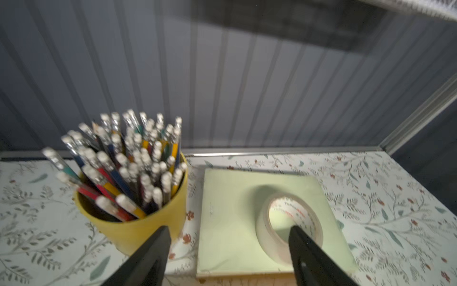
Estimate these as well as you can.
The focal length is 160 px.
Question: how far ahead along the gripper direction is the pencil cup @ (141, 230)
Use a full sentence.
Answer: To be level with the pencil cup @ (141, 230), the gripper must still advance 0.046 meters.

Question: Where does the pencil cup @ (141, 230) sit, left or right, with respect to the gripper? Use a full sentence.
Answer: The lateral correction needed for the pencil cup @ (141, 230) is to the left.

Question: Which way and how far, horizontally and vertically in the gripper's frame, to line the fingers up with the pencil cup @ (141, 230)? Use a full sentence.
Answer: The sideways and vertical offset from the gripper's axis to the pencil cup @ (141, 230) is 0.089 meters to the left and 0.061 meters down.

